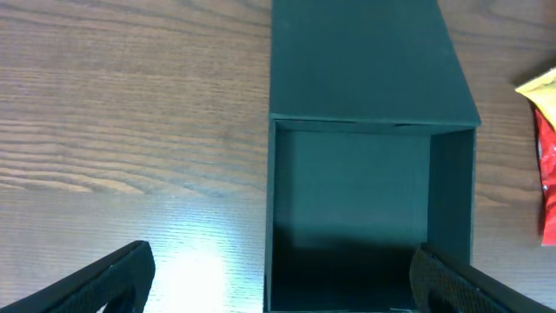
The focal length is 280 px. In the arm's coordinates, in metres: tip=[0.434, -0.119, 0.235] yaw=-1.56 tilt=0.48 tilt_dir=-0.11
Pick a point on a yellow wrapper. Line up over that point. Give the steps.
Yellow wrapper: at (537, 89)
Going straight down, the gripper lands at: (266, 189)
Gap right in the picture ≈ 0.304 m
Gap up in the picture ≈ 0.116 m
Picture right, in the arm's axes = (cos(yaw), sin(yaw)) = (cos(-1.56), sin(-1.56)) = (0.011, -1.000)
Picture up, in the arm's axes = (-sin(yaw), cos(yaw)) = (1.000, 0.011)
Move = gap right × picture right + gap up × picture up = 0.304 × (0.011, -1.000) + 0.116 × (1.000, 0.011) = (0.119, -0.303) m
Goal = tip + move = (0.434, -0.119) + (0.119, -0.303) = (0.553, -0.422) m
Distance to move = √(0.119² + (-0.303)²) = 0.326 m
Already lined up (within 0.02 m)? 0.326 ≥ 0.02, so no
